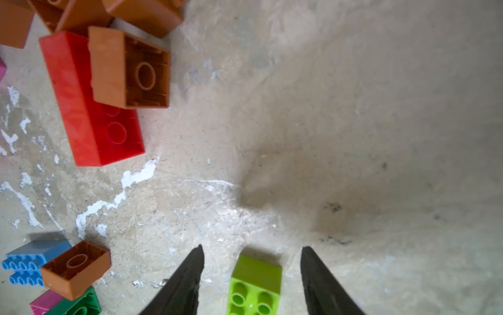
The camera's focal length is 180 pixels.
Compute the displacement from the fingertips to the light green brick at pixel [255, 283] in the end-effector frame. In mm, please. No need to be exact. right: 3 mm, then down: 26 mm, then forward: 2 mm
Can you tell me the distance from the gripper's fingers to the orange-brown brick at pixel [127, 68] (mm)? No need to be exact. 111 mm
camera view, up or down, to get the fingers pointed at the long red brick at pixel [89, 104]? up
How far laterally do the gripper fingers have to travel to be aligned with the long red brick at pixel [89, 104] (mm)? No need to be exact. left: 86 mm
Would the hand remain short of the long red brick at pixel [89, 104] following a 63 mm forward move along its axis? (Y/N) N
